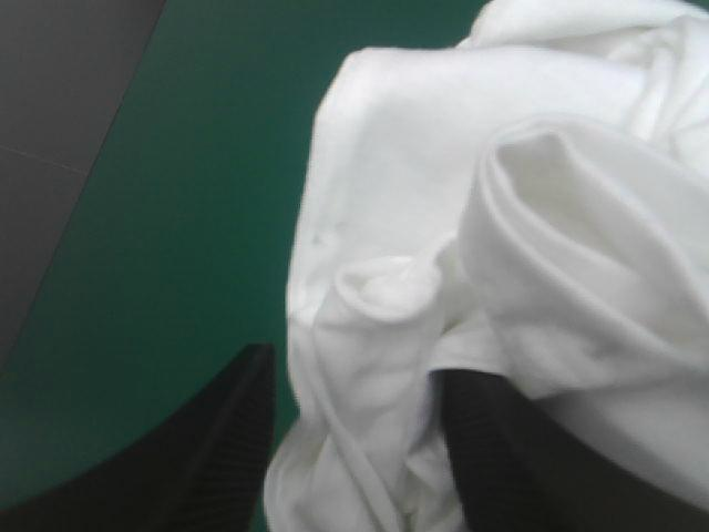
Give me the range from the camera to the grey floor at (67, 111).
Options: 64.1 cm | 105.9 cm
105.9 cm
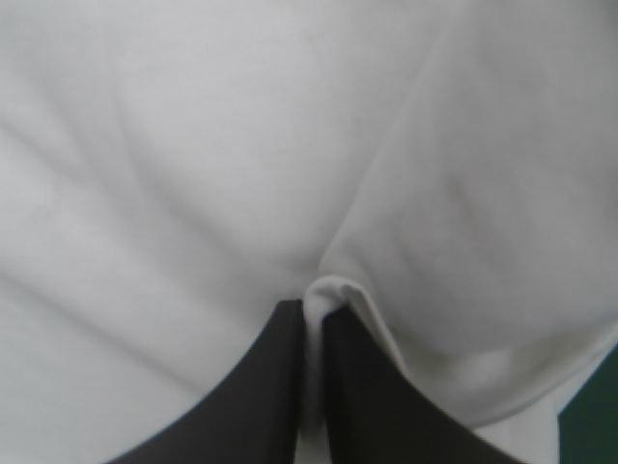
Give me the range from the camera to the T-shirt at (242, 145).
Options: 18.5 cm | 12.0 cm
12.0 cm
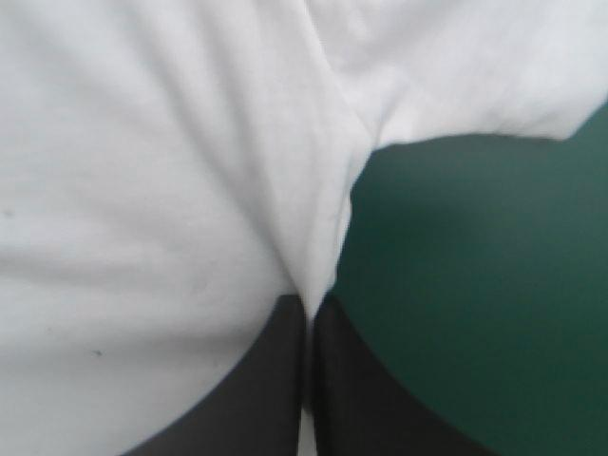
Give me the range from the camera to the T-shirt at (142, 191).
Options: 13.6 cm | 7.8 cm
13.6 cm
